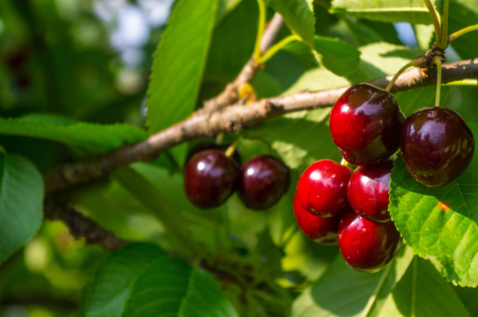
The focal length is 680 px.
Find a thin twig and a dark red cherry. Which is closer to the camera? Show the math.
Thin twig: at (246, 70), depth ≈ 28.4 cm
Dark red cherry: at (366, 124), depth ≈ 18.5 cm
Compare the depths: 18.5 < 28.4
Answer: dark red cherry
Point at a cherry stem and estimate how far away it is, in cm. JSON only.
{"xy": [438, 79], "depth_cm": 18.9}
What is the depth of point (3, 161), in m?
0.25
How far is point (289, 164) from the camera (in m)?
0.26
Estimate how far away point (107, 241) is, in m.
0.30
